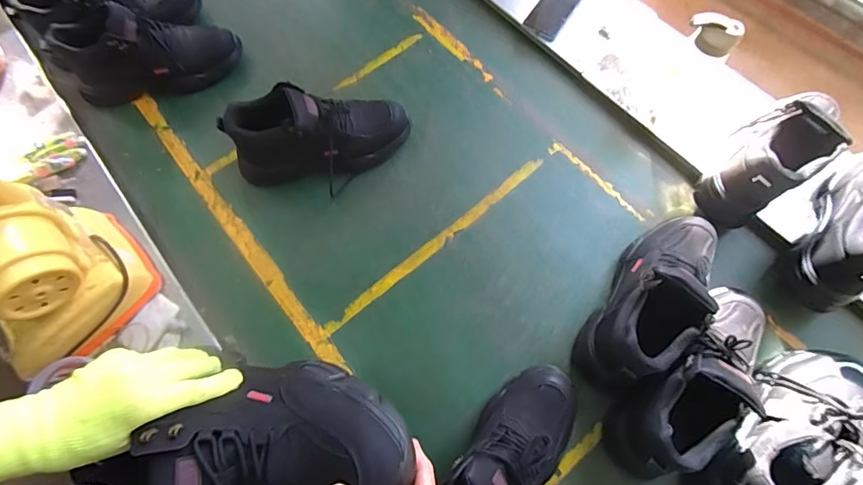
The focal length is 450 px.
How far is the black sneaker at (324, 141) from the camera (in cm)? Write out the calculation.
Edges: (218, 128), (405, 110)
True size across the view ≈ 32.3 cm
Apparent size = sqrt((405 - 218)^2 + (128 - 110)^2) = 188 px
Depth = focal length * true size / apparent size = 450 * 32.3 / 188 = 77.3 cm
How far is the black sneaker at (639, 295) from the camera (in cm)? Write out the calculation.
Edges: (704, 219), (608, 392)
True size across the view ≈ 29.0 cm
Apparent size = sqrt((704 - 608)^2 + (392 - 219)^2) = 198 px
Depth = focal length * true size / apparent size = 450 * 29.0 / 198 = 65.9 cm
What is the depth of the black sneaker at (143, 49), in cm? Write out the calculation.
Edges: (58, 67), (237, 35)
True size across the view ≈ 34.4 cm
Apparent size = sqrt((237 - 58)^2 + (67 - 35)^2) = 182 px
Depth = focal length * true size / apparent size = 450 * 34.4 / 182 = 85.1 cm
